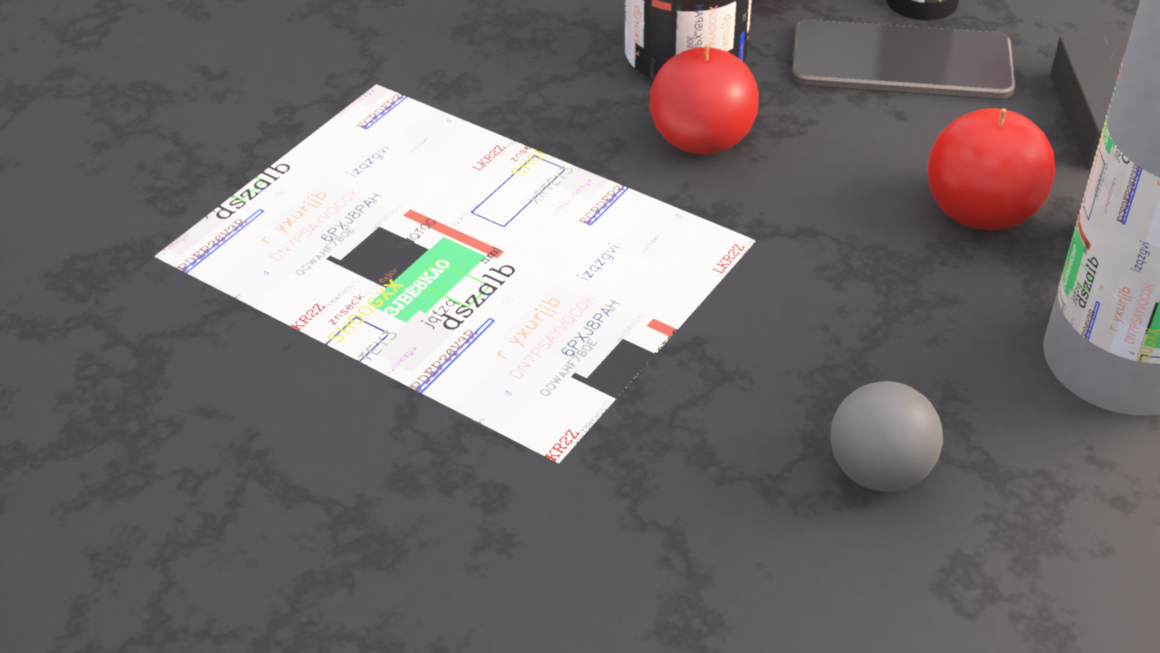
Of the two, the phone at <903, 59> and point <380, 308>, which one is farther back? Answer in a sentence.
Between the phone at <903, 59> and point <380, 308>, the object deeper in the scene is the phone at <903, 59>.
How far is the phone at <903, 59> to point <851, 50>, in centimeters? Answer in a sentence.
Going straight from the phone at <903, 59> to point <851, 50> covers 3.6 cm.
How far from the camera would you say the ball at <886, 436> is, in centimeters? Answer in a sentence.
The distance from the camera to the ball at <886, 436> is 73.6 cm.
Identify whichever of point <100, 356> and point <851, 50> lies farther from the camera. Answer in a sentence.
As for point <100, 356> and point <851, 50>, the farther away is point <851, 50>.
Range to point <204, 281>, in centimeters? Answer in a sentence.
Relative to the camera, point <204, 281> sits at a depth of 89.5 cm.
